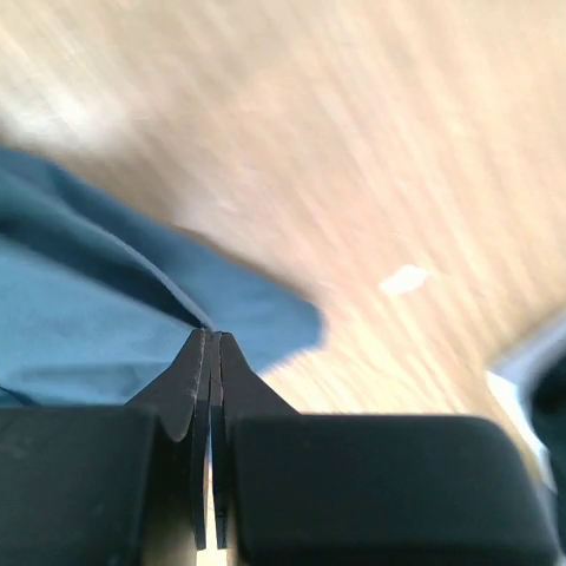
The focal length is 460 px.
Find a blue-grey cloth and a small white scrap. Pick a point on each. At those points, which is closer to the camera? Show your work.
Blue-grey cloth: at (1, 285), depth: about 24.9 cm
Small white scrap: at (408, 277), depth: about 34.2 cm
Depths: 24.9 < 34.2
Closer to the camera: blue-grey cloth
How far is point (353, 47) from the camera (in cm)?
27.4
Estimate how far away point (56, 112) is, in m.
0.26
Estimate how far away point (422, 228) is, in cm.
32.9
